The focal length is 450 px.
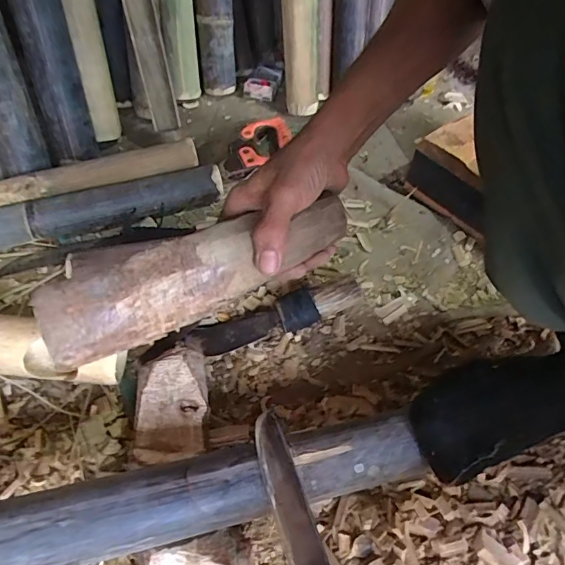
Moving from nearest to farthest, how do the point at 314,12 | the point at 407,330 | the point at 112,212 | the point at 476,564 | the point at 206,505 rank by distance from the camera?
the point at 206,505, the point at 476,564, the point at 407,330, the point at 112,212, the point at 314,12

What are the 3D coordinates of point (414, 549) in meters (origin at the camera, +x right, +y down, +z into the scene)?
(0.127, 0.258, 0.438)

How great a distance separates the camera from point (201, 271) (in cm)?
34.0

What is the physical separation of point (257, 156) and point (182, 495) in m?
0.541

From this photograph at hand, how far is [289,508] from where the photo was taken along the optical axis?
1.190ft

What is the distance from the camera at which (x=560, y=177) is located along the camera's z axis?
0.253 meters

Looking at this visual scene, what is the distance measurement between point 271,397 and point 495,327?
31.1 cm

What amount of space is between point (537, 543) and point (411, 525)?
0.407 feet

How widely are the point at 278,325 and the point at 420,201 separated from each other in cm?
32.7

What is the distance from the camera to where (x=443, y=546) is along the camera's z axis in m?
0.442

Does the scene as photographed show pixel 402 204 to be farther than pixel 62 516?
Yes

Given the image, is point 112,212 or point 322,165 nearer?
point 322,165

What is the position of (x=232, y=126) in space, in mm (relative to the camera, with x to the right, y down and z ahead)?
(-94, -296, 859)

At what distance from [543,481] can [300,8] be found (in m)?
0.768

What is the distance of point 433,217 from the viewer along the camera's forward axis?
0.699m

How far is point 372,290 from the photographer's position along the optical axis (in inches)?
24.93

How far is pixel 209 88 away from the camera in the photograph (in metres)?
0.894

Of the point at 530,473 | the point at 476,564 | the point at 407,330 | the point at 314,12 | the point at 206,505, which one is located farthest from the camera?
the point at 314,12

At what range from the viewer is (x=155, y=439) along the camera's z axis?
0.455 m

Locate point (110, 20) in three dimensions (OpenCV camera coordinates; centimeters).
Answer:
(-29.8, -45.3, 78.4)

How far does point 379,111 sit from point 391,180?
398mm

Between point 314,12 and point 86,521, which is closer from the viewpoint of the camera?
point 86,521

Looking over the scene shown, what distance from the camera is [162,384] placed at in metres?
0.481
